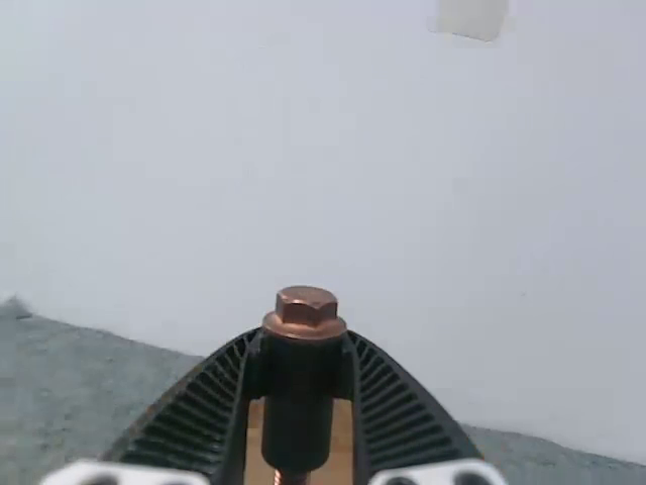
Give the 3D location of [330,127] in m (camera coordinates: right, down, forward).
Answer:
(-0.002, -0.107, 0.424)

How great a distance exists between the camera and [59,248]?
1.577ft

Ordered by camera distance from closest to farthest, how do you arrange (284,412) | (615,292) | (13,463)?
1. (284,412)
2. (13,463)
3. (615,292)

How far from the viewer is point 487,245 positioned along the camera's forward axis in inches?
16.13

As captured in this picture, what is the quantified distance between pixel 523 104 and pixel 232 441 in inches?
15.43

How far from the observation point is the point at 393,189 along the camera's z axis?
16.49 inches

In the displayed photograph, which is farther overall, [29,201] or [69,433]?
[29,201]

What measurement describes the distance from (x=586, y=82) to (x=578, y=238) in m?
0.132

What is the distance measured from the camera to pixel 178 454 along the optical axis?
78 millimetres

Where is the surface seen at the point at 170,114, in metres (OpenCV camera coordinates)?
(-0.160, -0.126, 0.449)

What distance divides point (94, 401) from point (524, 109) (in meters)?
0.421

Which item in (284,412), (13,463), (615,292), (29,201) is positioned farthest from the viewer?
(29,201)

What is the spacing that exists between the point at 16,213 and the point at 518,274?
1.680 ft

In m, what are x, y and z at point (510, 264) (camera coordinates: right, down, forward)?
(0.158, 0.019, 0.408)

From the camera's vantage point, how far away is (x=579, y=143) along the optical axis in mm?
390

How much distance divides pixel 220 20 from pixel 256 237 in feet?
0.682

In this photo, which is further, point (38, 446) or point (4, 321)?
point (4, 321)

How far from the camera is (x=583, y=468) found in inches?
14.98

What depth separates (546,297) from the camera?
40.5 centimetres

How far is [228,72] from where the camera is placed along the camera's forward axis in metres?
0.435

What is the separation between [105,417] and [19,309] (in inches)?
9.38

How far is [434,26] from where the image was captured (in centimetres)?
40.0

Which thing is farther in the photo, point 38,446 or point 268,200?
point 268,200
